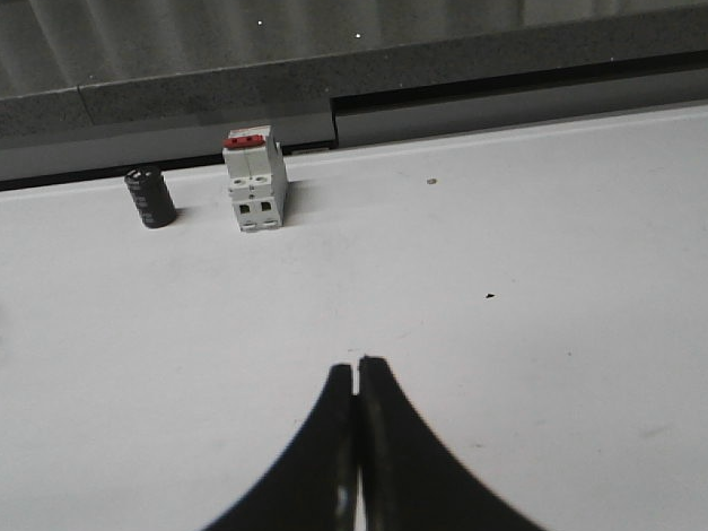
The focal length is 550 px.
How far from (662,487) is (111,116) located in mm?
514

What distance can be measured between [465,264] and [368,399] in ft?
0.997

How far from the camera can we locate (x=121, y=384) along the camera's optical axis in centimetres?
34.2

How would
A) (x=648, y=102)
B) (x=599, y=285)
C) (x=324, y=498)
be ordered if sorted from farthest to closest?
1. (x=648, y=102)
2. (x=599, y=285)
3. (x=324, y=498)

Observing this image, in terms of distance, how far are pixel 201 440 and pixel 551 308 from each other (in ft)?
0.715

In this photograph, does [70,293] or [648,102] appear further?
[648,102]

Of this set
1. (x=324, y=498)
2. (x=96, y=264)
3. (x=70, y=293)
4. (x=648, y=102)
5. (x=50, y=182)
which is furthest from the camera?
(x=50, y=182)

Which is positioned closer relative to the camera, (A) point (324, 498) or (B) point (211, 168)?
(A) point (324, 498)

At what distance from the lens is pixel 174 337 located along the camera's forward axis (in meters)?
0.371

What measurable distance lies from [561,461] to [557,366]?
0.058 metres

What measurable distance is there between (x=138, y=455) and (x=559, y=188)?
0.360m

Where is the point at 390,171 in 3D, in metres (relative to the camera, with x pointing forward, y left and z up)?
(0.515, -0.034, 0.088)

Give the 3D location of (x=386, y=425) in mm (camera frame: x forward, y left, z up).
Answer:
(87, -5, -25)

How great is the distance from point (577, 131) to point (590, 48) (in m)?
0.074

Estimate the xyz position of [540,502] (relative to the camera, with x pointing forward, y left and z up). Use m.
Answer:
(0.251, -0.082, -0.104)

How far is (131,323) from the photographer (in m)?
0.388

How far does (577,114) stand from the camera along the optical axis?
557mm

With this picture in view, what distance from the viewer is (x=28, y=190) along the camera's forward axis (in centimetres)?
57.9

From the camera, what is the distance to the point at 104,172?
576mm

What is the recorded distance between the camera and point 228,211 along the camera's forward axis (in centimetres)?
49.4

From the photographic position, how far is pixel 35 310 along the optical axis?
0.415 m

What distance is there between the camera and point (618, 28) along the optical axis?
0.485 m

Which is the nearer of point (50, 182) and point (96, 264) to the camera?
point (96, 264)
